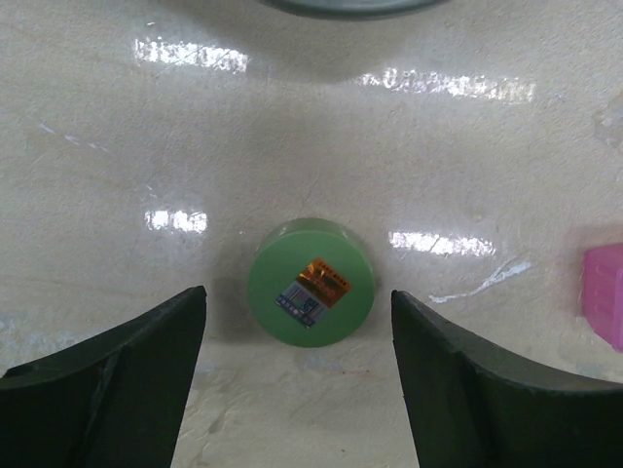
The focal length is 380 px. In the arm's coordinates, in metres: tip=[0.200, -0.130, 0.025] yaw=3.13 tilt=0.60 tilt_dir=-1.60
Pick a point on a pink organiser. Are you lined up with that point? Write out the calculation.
Pink organiser: at (602, 292)
Spot straight below the gripper: (296, 299)
Error right in the picture ≈ 0.124 m
Error up in the picture ≈ 0.002 m
Picture right, in the arm's axes = (cos(yaw), sin(yaw)) = (cos(3.13), sin(3.13)) = (-1.000, 0.012)
Picture up, in the arm's axes = (-sin(yaw), cos(yaw)) = (-0.012, -1.000)
Move = error right × picture right + error up × picture up = 0.124 × (-1.000, 0.012) + 0.002 × (-0.012, -1.000) = (-0.124, -0.001) m
Goal = tip + move = (0.200, -0.130) + (-0.124, -0.001) = (0.076, -0.131) m
Distance to move = √((-0.124)² + (-0.001)²) = 0.124 m
Lined up (within 0.02 m)? 0.124 ≥ 0.02, so no
